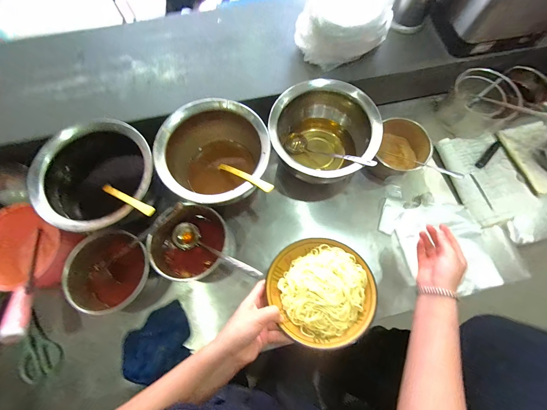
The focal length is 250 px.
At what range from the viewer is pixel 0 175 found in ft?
1.996

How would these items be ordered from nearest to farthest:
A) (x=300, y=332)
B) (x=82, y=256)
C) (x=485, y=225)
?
1. (x=300, y=332)
2. (x=82, y=256)
3. (x=485, y=225)

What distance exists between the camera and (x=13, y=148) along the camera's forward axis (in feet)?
1.984

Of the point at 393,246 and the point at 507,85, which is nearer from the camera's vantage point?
the point at 393,246

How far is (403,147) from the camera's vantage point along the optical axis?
66.8 cm

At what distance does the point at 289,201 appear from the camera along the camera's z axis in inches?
27.08

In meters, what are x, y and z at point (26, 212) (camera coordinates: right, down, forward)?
(-0.555, 0.017, 0.561)

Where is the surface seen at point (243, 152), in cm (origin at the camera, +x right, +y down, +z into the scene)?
(-8.8, -15.4, 73.4)

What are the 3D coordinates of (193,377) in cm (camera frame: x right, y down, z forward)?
(-10.3, 22.3, 32.3)

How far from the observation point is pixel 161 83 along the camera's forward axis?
2.060 ft

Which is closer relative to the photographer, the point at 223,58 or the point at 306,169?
the point at 306,169

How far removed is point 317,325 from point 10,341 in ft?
1.818

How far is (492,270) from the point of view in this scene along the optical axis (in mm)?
591

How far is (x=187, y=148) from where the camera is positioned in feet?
2.176

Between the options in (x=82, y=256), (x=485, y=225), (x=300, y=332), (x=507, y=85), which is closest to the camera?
(x=300, y=332)

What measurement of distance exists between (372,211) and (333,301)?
1.158 ft

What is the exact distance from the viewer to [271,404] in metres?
0.430

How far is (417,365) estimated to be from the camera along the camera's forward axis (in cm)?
35.9

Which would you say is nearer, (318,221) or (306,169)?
(306,169)

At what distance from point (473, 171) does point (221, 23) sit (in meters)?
0.800

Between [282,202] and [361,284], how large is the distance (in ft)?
1.103

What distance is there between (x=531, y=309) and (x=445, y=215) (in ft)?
4.438

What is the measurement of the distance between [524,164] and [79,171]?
118.9 cm
